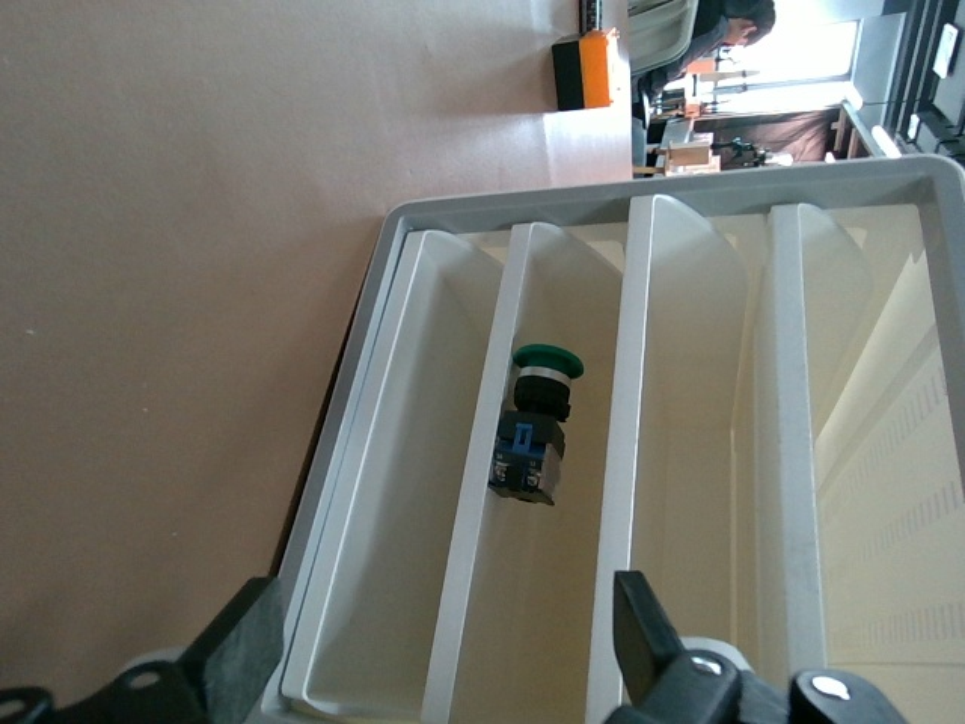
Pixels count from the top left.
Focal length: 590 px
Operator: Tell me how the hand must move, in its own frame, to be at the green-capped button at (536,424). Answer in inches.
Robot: Move the gripper 1.3 in to the right, 1.0 in up and 4.8 in forward.
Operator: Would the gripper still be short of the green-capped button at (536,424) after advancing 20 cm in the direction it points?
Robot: No.
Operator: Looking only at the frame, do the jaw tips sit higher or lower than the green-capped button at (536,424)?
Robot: The jaw tips are lower in the frame.
